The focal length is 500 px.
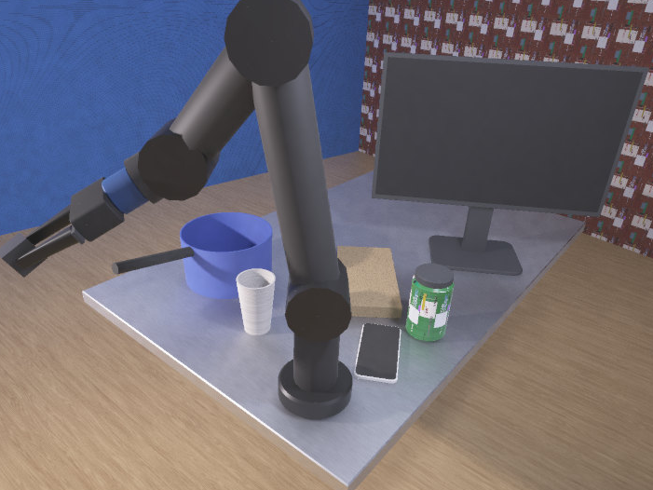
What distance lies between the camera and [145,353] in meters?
2.22

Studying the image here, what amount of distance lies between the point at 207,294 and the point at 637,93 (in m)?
1.01

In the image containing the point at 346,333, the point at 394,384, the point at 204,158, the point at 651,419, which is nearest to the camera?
the point at 204,158

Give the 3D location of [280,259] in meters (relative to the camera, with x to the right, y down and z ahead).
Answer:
(-0.113, 0.036, 1.235)

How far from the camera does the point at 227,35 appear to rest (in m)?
0.53

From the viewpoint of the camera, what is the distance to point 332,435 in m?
0.76

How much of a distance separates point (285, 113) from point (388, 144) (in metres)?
0.63

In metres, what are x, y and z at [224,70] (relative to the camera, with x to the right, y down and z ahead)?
(-0.120, -0.203, 0.590)

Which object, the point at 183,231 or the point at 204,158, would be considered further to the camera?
the point at 183,231

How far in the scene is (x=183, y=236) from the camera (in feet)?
3.66

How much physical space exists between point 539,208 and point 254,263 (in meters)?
0.69

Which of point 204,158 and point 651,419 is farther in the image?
point 651,419

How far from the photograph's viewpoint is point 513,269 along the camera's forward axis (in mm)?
1215

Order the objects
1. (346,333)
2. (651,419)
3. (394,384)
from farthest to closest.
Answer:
(651,419)
(346,333)
(394,384)

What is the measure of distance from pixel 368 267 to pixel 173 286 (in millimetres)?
439

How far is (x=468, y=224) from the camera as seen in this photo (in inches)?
49.46

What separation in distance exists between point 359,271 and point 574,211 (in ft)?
1.77

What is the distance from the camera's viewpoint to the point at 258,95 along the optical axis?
0.59 metres

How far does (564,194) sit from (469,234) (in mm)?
234

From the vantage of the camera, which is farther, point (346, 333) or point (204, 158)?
point (346, 333)

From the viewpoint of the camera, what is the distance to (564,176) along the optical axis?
116.2cm

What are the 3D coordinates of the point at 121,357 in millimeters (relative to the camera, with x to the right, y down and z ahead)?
(-899, 493, 2196)

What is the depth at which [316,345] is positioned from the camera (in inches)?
29.44
